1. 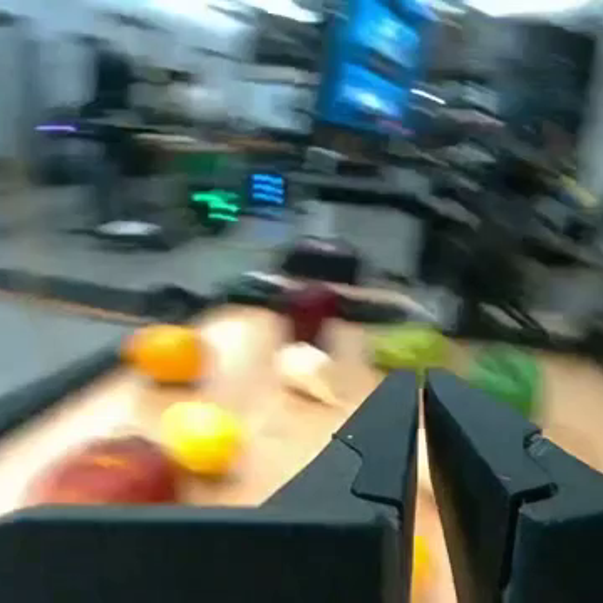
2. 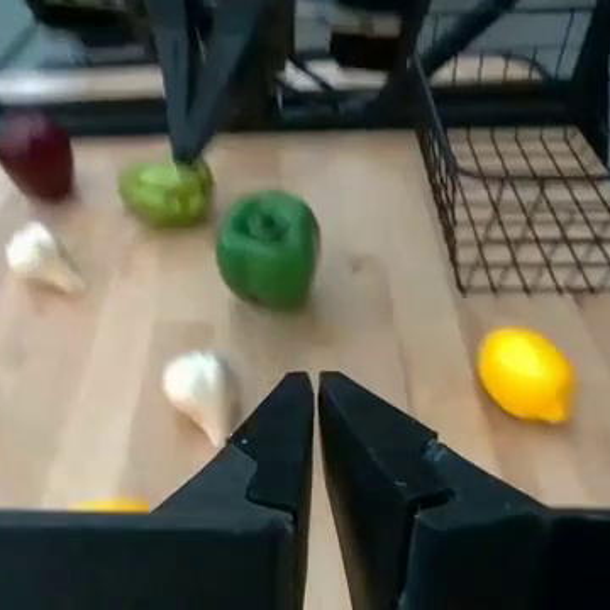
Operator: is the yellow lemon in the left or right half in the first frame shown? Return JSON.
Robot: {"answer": "left"}
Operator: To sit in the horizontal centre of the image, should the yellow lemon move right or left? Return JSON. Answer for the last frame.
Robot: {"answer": "left"}
